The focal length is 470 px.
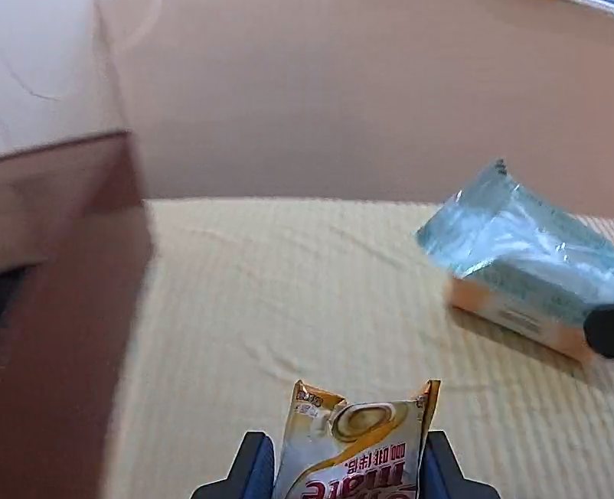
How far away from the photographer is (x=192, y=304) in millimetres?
298

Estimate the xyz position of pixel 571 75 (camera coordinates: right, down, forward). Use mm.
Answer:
(380, -274, 586)

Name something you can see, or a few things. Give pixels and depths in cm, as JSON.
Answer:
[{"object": "coffee sachet", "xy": [355, 473], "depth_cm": 10.8}]

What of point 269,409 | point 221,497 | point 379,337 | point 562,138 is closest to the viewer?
point 221,497

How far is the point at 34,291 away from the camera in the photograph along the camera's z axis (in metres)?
0.16

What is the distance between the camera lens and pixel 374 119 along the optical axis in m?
0.66

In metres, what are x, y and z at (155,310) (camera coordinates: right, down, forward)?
(-0.099, 0.037, 0.294)

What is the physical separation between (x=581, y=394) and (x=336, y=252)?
19.4 centimetres

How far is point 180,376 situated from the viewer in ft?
0.82

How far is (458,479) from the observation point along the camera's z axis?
88 mm

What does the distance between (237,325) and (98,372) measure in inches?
3.65

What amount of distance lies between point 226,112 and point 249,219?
0.34 meters

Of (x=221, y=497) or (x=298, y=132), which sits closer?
(x=221, y=497)

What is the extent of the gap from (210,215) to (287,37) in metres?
0.34

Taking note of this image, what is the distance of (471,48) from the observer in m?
0.59

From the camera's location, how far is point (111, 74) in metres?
0.62

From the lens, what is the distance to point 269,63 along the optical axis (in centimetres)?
61.9

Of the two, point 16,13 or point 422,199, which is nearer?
point 16,13
